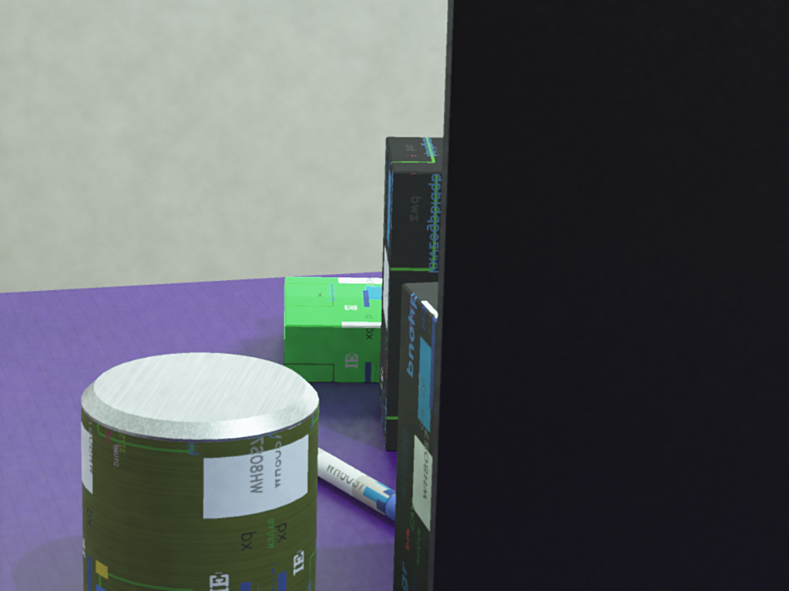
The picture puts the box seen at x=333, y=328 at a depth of 103.9 cm.
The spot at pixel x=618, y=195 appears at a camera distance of 47.4 cm.
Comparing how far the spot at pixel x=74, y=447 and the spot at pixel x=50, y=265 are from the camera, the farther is the spot at pixel x=50, y=265.
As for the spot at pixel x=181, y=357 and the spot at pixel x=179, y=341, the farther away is the spot at pixel x=179, y=341.
